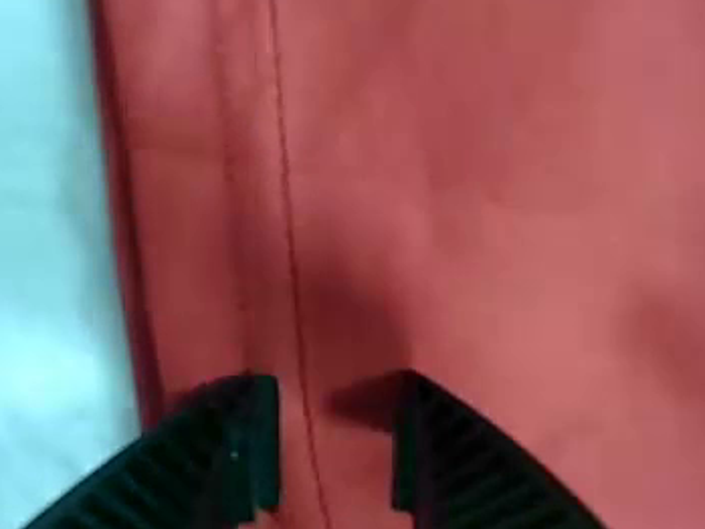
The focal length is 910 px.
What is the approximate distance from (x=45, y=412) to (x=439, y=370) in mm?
59

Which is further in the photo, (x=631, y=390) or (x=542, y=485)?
(x=631, y=390)

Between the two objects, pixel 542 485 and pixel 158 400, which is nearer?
pixel 542 485

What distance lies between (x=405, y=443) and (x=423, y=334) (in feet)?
0.055

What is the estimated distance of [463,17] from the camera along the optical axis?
0.378 ft

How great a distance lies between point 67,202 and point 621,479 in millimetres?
93

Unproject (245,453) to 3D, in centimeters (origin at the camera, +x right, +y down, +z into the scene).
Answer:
(-1.4, 2.5, 11.9)

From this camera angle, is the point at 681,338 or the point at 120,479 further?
the point at 681,338

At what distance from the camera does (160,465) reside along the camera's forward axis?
10.9cm

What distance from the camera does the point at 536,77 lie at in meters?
0.119

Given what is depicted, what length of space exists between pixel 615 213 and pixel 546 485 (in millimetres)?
42

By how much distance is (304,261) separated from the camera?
124 mm

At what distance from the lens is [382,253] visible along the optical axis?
0.125 m

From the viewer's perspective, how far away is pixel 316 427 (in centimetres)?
13.5

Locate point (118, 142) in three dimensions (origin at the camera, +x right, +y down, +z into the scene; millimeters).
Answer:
(-30, -16, 117)

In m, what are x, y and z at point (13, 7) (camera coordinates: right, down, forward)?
(-0.041, -0.031, 0.111)

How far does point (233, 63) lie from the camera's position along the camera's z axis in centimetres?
11.3

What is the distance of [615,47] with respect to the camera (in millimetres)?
119

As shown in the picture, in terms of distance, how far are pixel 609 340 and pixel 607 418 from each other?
0.013 meters

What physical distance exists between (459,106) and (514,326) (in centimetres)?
3.3

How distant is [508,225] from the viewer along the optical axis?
0.126m
